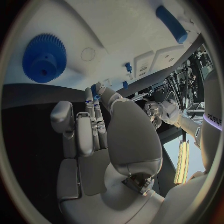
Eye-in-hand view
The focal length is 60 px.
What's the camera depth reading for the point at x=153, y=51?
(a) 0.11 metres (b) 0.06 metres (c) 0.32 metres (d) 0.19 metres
a
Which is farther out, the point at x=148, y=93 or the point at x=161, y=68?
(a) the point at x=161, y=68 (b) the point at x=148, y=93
b
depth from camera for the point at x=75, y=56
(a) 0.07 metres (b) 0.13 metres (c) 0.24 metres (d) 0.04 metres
a
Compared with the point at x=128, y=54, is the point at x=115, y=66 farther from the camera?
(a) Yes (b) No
a
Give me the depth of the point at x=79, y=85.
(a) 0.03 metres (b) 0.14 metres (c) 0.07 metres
b
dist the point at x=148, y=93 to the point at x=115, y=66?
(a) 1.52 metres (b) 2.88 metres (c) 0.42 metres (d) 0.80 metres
a
